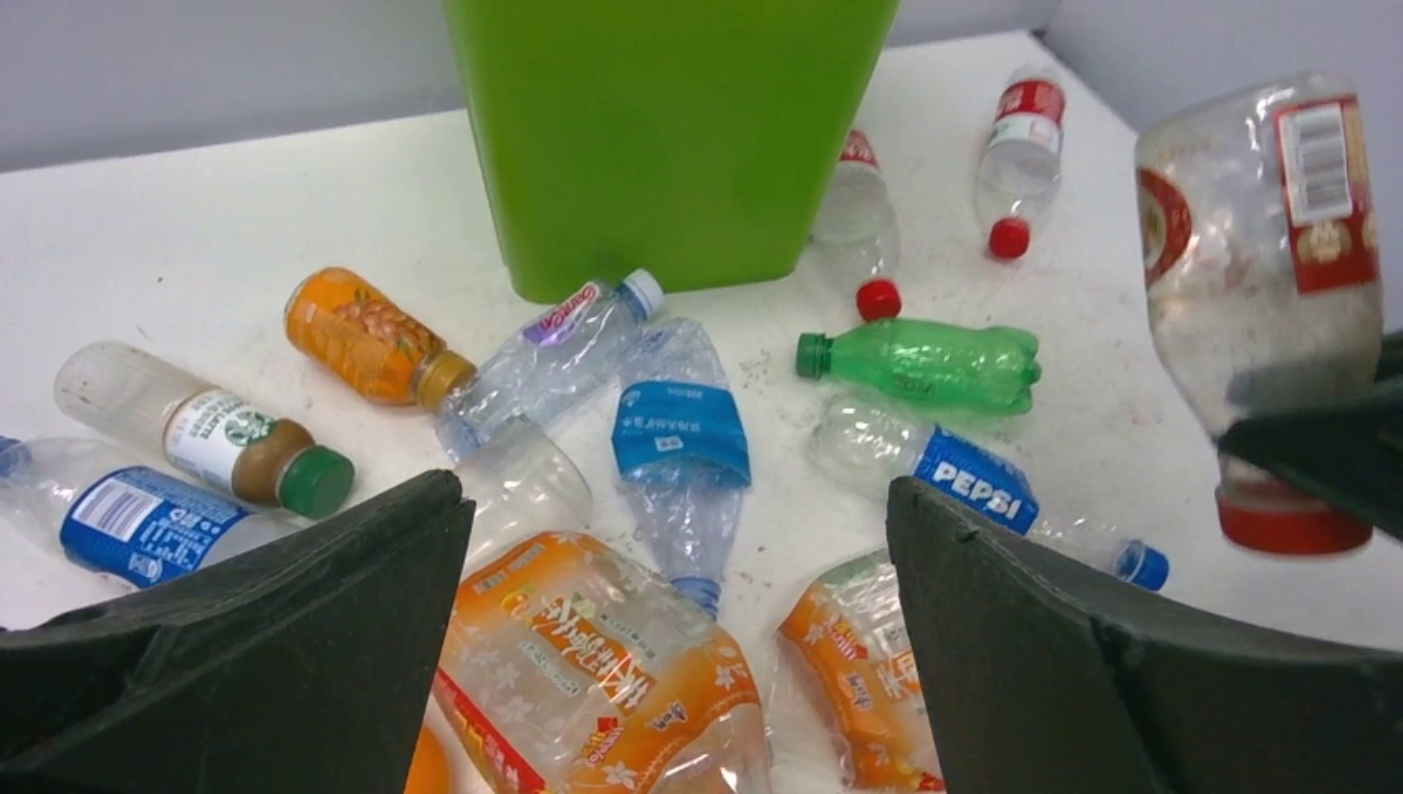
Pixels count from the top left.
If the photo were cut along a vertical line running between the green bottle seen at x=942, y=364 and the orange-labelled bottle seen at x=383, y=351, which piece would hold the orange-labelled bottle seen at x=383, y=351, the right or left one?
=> Left.
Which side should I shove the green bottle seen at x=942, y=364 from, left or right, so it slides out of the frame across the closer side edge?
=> Left.
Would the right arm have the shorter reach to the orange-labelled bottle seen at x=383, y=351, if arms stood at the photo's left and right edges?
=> No.
